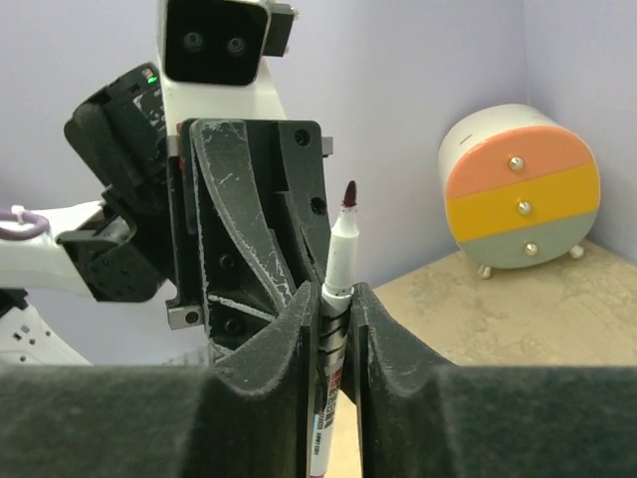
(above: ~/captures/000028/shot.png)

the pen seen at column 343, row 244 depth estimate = 12.2 centimeters
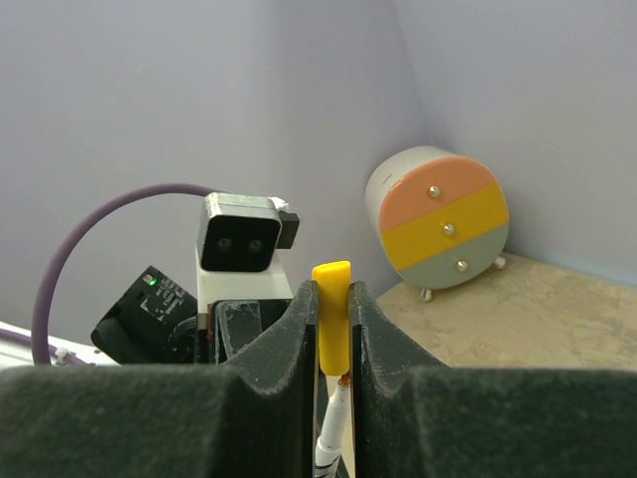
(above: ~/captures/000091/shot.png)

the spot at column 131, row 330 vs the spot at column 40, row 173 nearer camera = the spot at column 131, row 330
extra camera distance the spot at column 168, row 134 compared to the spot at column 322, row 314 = 59.8 centimeters
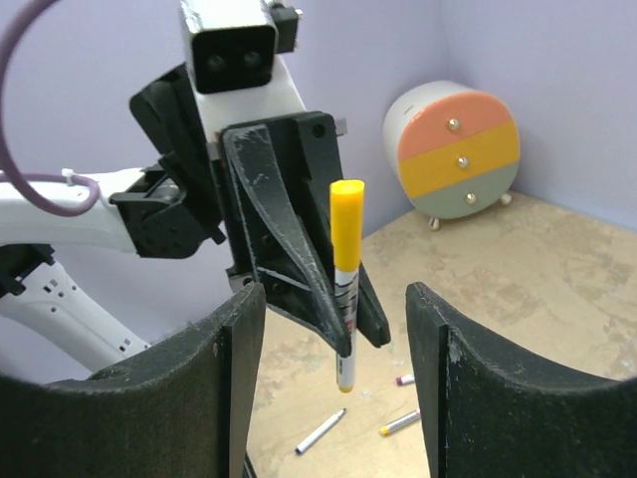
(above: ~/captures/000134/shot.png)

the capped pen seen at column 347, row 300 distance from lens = 19.1 centimeters
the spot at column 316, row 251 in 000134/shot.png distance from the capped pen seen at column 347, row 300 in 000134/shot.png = 3.9 centimeters
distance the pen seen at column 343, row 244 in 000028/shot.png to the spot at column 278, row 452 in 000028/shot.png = 6.9 centimeters
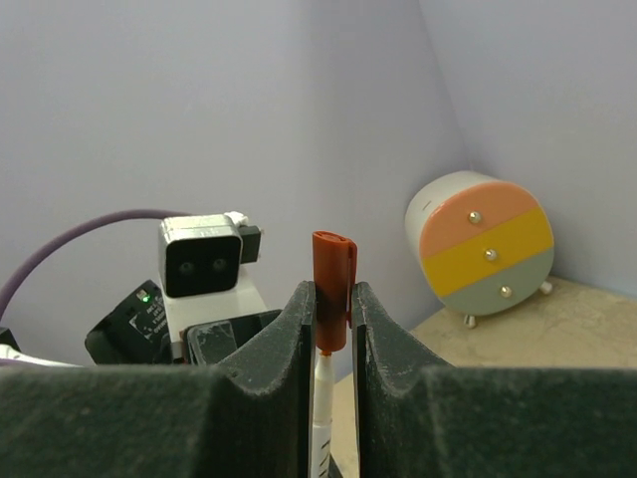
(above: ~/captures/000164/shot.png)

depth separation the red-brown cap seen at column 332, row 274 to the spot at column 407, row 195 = 74.1 centimeters
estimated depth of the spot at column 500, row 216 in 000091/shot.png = 74.7 centimeters
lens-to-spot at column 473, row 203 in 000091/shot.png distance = 73.5 centimeters
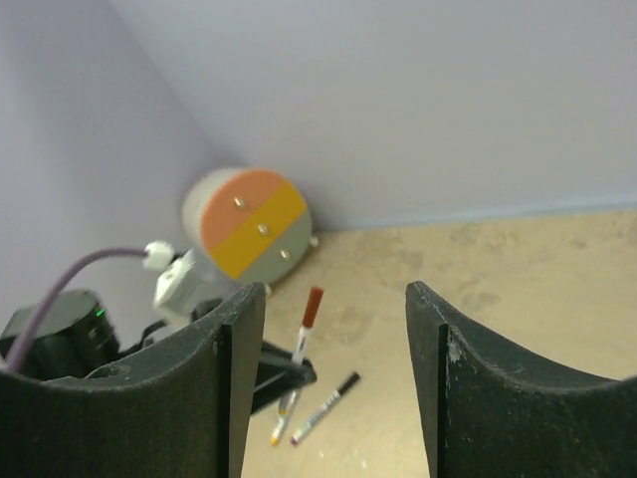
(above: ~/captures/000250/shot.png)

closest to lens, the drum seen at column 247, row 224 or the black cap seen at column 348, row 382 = the black cap
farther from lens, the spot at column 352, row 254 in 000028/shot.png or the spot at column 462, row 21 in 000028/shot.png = the spot at column 462, row 21 in 000028/shot.png
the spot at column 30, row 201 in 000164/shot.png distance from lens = 65.9 centimeters
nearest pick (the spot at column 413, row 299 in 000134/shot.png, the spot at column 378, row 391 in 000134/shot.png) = the spot at column 413, row 299 in 000134/shot.png
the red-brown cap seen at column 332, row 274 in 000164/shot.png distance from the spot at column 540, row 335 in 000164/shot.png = 68.4 centimeters
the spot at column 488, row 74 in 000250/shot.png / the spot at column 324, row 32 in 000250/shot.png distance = 27.4 centimeters
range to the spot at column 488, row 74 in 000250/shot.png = 63.1 centimeters
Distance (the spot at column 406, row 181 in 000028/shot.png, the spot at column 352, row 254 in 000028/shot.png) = 71.0 centimeters
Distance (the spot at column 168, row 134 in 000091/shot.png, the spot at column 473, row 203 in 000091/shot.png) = 52.2 centimeters
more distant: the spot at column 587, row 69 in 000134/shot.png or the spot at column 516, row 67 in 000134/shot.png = the spot at column 516, row 67 in 000134/shot.png
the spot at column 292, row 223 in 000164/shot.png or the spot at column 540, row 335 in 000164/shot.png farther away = the spot at column 292, row 223 in 000164/shot.png
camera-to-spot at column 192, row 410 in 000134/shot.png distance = 7.7 centimeters
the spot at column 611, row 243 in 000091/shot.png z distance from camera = 66.4 centimeters
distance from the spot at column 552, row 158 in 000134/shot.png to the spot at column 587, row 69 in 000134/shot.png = 18.0 centimeters
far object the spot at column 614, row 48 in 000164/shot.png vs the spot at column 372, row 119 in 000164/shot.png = the spot at column 372, row 119 in 000164/shot.png
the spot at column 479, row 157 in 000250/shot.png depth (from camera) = 73.1 centimeters
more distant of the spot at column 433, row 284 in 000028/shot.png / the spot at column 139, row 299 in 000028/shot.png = the spot at column 433, row 284 in 000028/shot.png
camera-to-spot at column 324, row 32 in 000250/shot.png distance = 71.1 centimeters
